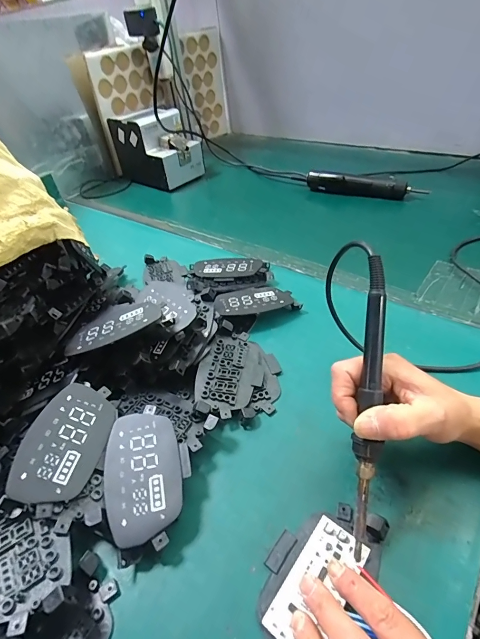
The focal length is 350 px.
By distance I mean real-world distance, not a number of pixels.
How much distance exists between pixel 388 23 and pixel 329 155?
16.03 inches

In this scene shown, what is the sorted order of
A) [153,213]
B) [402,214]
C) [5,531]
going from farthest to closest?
[153,213] > [402,214] > [5,531]

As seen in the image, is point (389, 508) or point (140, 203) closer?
point (389, 508)

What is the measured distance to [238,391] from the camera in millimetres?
358

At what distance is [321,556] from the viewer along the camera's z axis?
251mm

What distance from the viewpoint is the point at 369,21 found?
37.50 inches

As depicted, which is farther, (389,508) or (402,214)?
(402,214)

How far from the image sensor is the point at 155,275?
0.562 meters

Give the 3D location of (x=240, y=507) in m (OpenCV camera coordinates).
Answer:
(0.001, 0.157, 0.288)

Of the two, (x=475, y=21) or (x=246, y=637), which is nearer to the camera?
(x=246, y=637)

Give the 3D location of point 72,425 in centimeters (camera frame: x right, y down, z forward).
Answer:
(-15.0, 9.5, 30.9)

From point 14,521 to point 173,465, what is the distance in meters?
0.123

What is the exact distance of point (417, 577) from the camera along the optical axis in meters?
0.244

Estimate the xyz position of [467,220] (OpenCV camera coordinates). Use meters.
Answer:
(0.412, -0.180, 0.628)

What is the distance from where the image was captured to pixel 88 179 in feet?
2.975

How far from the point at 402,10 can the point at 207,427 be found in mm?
1149

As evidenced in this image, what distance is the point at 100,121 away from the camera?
0.879 metres

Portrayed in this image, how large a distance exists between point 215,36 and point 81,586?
1.223 meters

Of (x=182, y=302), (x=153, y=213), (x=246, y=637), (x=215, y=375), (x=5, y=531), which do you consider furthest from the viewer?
(x=153, y=213)

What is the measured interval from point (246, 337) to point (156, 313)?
0.111 meters

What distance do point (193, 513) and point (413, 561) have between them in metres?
0.169

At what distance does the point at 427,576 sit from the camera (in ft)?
0.800

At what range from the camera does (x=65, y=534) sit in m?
0.263
